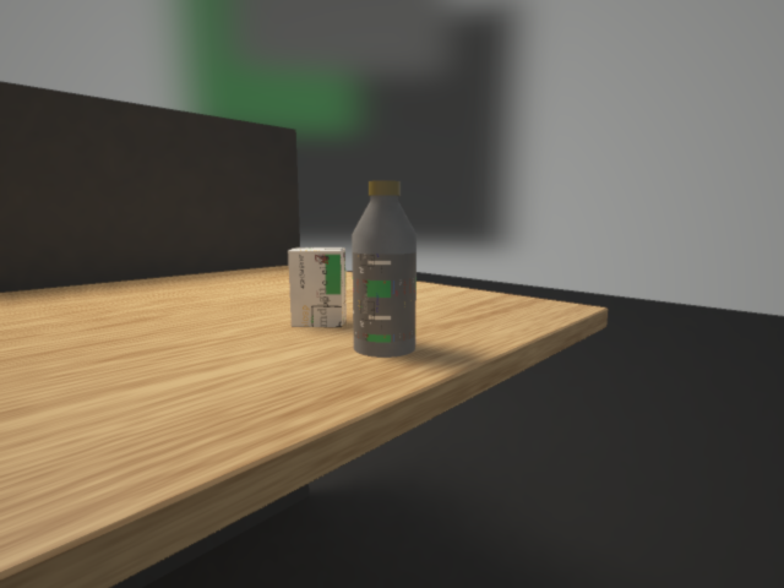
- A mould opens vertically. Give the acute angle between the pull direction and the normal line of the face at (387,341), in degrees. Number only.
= 89
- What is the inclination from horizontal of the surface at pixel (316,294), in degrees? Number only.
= 90
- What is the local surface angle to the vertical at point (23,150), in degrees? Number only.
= 0
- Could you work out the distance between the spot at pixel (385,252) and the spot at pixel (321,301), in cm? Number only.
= 15.1
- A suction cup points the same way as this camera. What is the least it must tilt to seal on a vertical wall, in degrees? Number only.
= 10
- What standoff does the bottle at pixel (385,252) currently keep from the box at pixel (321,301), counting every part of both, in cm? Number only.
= 6.3
